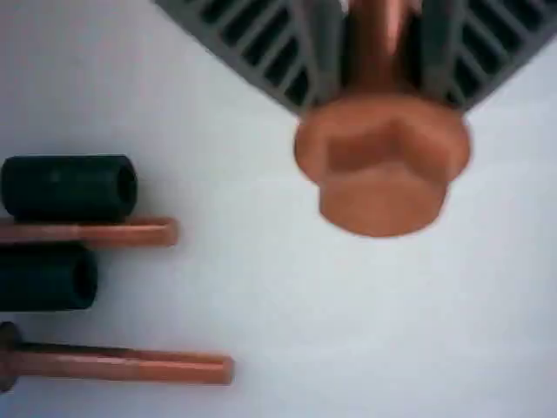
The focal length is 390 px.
Could you check if the spot at pixel [484, 184] is closer to the camera than 0.6 m?
Answer:
Yes.
Camera-to-spot at pixel [307, 244] range? Use a full sentence.
Answer:
Looking through the camera, the spot at pixel [307, 244] is about 0.257 m away.
Straight-line distance, the spot at pixel [298, 262] to the spot at pixel [307, 244]? Use a full sentence.
Answer:
Taking depth into account, the spot at pixel [298, 262] and the spot at pixel [307, 244] are 0.013 m apart.
From the camera, how far is the spot at pixel [137, 143]? Use a full sentence.
Answer:
The camera is separated from the spot at pixel [137, 143] by 0.248 m.
From this vantage point, how far off is the spot at pixel [345, 339]? Use a full sentence.
Answer:
The spot at pixel [345, 339] sits 0.261 m from the camera.
In three-dimensional space, how far apart are the spot at pixel [262, 278] and the spot at pixel [484, 184]? Use a full sentence.
Answer:
The distance of the spot at pixel [262, 278] from the spot at pixel [484, 184] is about 0.159 m.
So how far away from us is the spot at pixel [298, 262] in this picture? Use a full sentence.
Answer:
The camera is separated from the spot at pixel [298, 262] by 0.257 m.
Please report the distance between the lens and the spot at pixel [48, 237]. Use a full sentence.
Answer:
The camera depth at the spot at pixel [48, 237] is 0.223 m.
